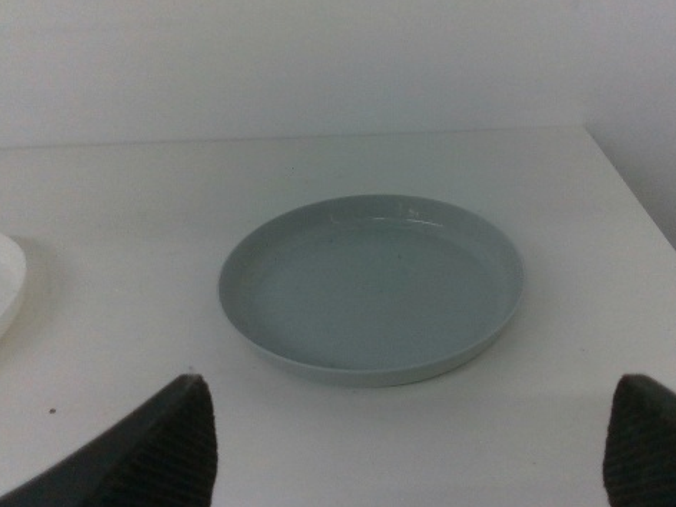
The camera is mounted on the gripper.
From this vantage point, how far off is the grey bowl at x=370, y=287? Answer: ~40.4 cm
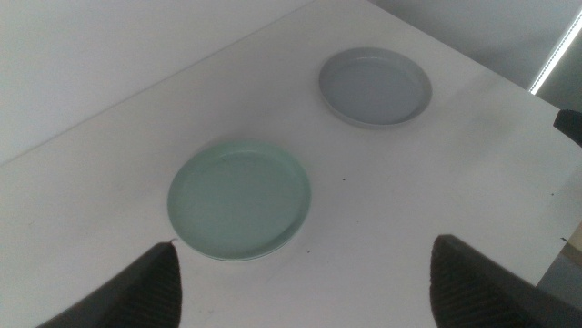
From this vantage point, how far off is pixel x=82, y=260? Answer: ~52.1 cm
